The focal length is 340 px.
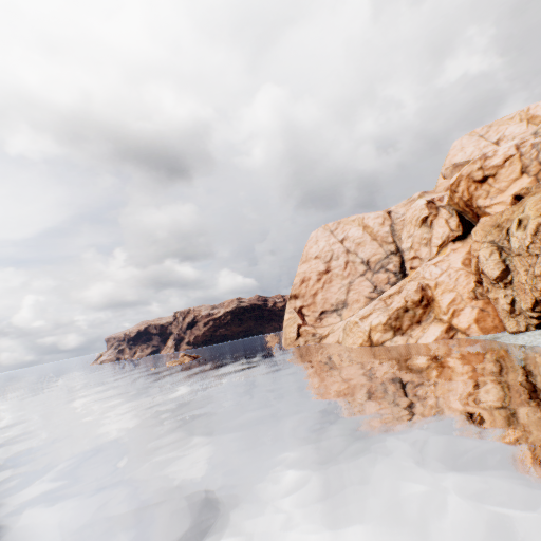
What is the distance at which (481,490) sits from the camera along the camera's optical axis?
11792mm

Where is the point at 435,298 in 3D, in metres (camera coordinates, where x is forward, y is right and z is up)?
(47.43, 23.86, -4.18)

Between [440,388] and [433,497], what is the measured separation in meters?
13.8

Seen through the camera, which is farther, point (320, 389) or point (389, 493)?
point (320, 389)

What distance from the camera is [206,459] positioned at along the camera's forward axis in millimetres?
20232

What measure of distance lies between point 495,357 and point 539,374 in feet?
22.4

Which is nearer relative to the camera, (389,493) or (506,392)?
(389,493)

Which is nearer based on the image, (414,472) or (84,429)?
(414,472)

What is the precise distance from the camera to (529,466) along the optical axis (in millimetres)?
12619

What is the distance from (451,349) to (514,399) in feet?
59.3

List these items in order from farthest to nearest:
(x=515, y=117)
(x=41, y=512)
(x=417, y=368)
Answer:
(x=515, y=117), (x=417, y=368), (x=41, y=512)

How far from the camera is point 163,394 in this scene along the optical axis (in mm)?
44660

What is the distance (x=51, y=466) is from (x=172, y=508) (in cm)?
1527

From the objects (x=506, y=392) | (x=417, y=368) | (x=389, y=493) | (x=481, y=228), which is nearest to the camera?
(x=389, y=493)

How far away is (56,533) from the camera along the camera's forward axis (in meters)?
15.4

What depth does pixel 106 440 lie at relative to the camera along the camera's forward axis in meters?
28.8

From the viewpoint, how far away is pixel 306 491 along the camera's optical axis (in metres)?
14.3

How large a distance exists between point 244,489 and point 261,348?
64158 millimetres

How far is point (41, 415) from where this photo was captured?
47.7 m

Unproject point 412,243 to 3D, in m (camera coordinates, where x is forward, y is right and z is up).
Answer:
(61.03, 26.11, 4.71)

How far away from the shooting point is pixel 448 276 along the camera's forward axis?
48.0m

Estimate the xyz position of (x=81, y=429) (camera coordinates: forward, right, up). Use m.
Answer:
(34.63, -19.17, -16.36)

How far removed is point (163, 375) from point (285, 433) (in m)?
49.5
